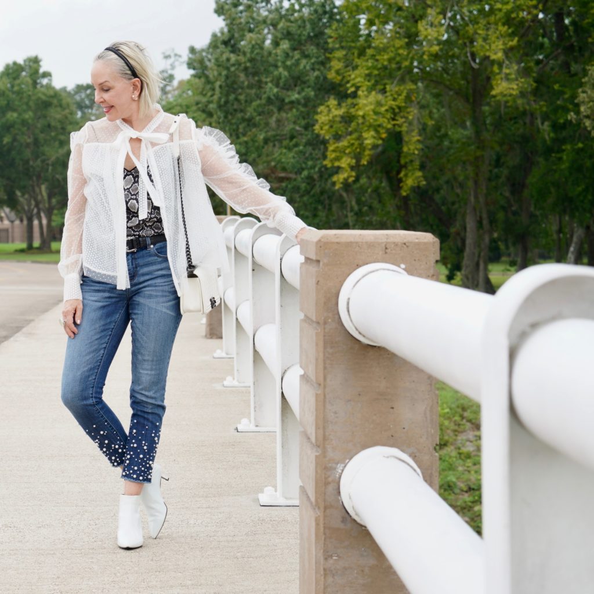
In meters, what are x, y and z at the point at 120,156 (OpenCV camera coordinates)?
(-0.65, -0.52, 3.76)

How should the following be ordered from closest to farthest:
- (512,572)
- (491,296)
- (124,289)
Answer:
(512,572) < (491,296) < (124,289)

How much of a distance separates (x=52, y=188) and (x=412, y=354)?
7369cm

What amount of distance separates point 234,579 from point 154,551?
0.45m

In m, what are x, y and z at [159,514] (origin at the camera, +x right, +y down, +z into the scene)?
(-0.52, 0.82, 3.86)

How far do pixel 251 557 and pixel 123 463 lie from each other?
2.23ft

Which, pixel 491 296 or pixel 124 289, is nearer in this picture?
pixel 491 296

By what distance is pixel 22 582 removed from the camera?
3330 millimetres

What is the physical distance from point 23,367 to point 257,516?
4614 mm

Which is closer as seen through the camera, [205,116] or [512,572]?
[512,572]

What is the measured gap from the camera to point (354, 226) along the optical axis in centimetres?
4059

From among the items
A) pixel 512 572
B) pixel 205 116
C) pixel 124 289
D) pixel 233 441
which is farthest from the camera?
pixel 205 116

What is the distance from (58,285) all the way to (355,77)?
14043 millimetres

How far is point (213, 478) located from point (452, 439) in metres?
9.11

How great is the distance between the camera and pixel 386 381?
2.24 metres

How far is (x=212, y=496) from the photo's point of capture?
14.5ft

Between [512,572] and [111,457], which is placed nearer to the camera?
[512,572]

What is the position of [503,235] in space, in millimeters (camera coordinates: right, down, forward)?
(8514, -2527, 42281)

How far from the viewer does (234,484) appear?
4.64 m

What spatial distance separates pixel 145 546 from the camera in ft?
12.4

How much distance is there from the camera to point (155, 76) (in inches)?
152

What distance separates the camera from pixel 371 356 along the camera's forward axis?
2252 millimetres

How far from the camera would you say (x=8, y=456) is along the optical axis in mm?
5172
